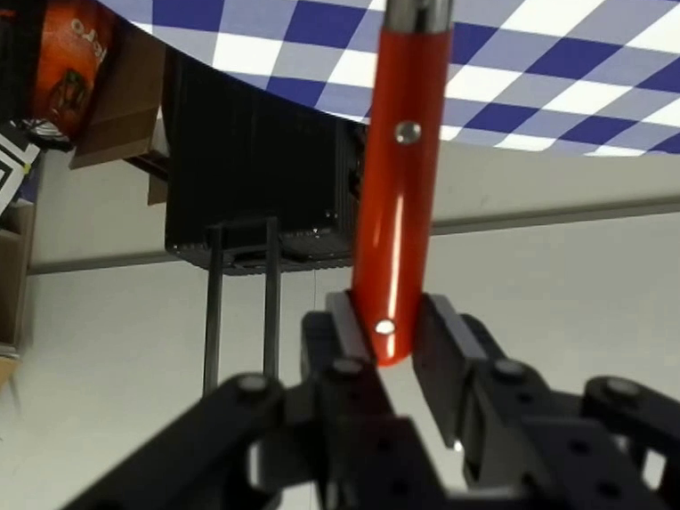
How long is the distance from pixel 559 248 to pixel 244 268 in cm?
63.6

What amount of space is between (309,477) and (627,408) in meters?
0.058

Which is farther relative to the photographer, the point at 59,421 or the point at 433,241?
the point at 59,421

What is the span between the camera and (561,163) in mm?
1316

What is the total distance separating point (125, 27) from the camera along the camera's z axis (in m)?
1.411

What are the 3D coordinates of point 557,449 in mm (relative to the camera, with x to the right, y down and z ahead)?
(32, 29, 102)

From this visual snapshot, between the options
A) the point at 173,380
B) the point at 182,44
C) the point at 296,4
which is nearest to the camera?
the point at 296,4

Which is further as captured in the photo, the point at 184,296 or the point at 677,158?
the point at 184,296

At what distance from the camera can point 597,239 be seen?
1267mm

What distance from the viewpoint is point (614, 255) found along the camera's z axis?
1.251m

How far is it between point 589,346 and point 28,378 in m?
1.466

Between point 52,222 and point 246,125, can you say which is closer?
point 246,125

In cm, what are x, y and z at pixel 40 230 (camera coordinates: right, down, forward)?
(-90.8, -7.4, 189.6)

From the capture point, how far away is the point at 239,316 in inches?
60.22

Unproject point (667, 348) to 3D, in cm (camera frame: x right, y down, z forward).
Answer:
(55.5, 16.1, 118.8)

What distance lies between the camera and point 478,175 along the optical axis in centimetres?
137.4

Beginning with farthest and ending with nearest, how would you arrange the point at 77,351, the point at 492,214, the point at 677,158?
1. the point at 77,351
2. the point at 492,214
3. the point at 677,158

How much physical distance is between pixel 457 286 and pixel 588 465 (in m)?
1.270

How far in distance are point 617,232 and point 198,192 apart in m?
0.785

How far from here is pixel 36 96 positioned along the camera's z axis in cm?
128.5

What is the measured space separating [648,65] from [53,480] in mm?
1729

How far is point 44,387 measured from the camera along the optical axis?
1760 mm

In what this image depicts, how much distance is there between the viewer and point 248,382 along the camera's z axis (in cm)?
11.8
